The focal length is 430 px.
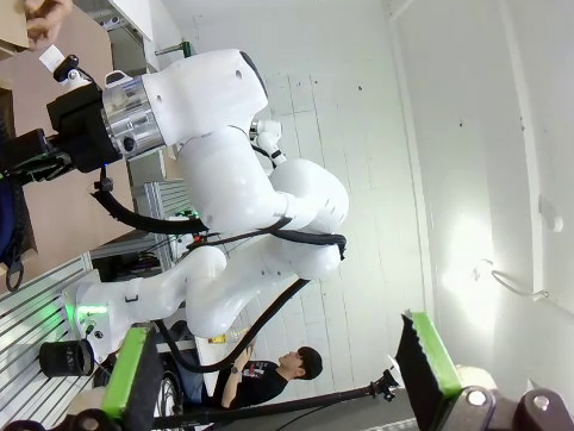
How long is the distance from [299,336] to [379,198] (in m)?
1.414

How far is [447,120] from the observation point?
3059 millimetres

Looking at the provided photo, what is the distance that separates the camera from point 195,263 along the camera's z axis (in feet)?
3.253

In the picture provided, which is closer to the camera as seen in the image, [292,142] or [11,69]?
[11,69]

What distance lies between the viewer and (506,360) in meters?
2.599

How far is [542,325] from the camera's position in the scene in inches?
86.29

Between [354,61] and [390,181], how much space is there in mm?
1104

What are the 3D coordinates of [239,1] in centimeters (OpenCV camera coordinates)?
(-37.6, -181.3, 334.0)

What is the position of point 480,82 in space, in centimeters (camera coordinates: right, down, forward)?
(126.0, -85.4, 251.8)

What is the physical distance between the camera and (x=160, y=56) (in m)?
2.137

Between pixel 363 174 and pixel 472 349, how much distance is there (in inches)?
67.95

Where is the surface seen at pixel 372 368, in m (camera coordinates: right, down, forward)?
(0.817, 1.436, 3.853)

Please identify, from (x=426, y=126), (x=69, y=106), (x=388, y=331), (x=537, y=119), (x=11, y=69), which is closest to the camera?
(x=69, y=106)

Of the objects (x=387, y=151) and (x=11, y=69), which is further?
(x=387, y=151)

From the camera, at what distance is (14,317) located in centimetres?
71.9

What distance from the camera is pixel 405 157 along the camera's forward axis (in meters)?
3.718

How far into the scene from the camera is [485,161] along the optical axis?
8.621 feet

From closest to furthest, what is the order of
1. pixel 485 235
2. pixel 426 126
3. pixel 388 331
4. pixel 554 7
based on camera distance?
pixel 554 7 → pixel 485 235 → pixel 426 126 → pixel 388 331

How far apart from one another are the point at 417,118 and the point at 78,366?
132.37 inches

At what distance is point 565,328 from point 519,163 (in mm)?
972

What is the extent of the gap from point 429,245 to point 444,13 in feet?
6.510

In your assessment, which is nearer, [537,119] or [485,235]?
[537,119]

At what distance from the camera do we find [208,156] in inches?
18.53
